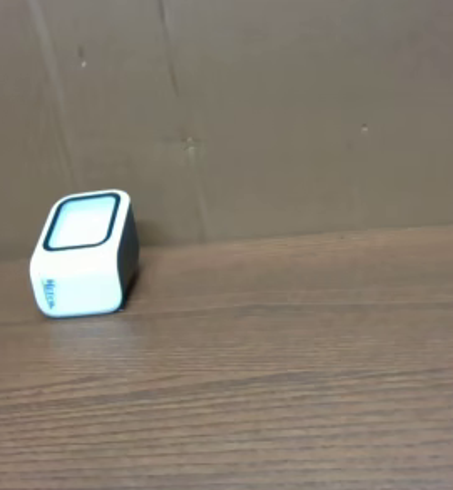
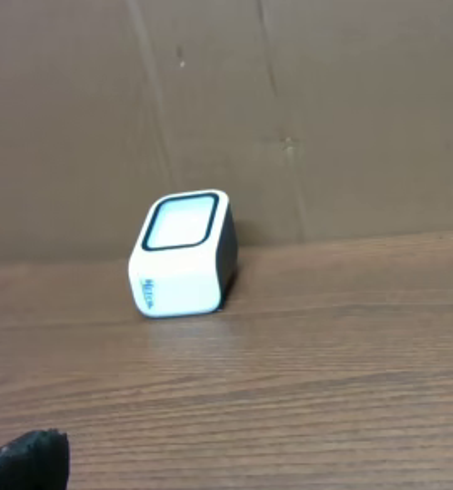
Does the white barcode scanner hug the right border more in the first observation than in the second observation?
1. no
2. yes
1. no
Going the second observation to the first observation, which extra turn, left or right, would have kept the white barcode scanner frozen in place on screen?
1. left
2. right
1. left
